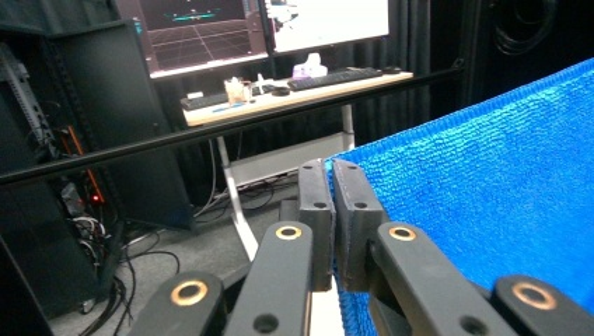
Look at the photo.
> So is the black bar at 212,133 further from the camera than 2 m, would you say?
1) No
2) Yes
1)
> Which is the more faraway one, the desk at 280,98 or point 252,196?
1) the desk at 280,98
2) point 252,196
2)
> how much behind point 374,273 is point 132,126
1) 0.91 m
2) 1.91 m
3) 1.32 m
3)
